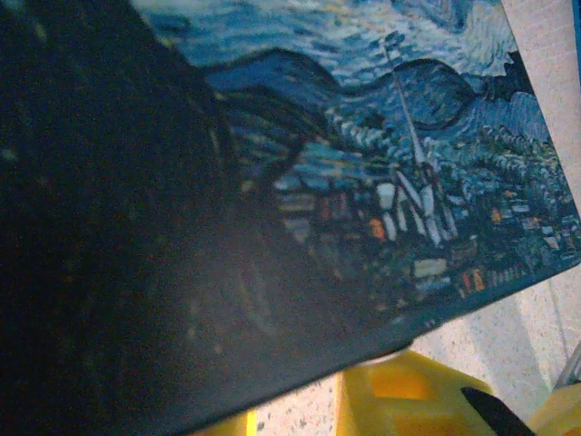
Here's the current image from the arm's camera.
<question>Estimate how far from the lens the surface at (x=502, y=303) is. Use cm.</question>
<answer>roughly 29.9 centimetres</answer>
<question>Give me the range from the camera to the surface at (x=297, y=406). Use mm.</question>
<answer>roughly 164 millimetres</answer>
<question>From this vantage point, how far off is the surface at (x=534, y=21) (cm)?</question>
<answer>roughly 35.7 centimetres</answer>
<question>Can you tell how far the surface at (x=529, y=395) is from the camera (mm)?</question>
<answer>roughly 325 millimetres</answer>
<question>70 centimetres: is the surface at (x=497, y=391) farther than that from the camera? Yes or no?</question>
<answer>no</answer>
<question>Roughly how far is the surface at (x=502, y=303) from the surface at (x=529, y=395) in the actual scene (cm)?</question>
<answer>roughly 10.4 centimetres</answer>
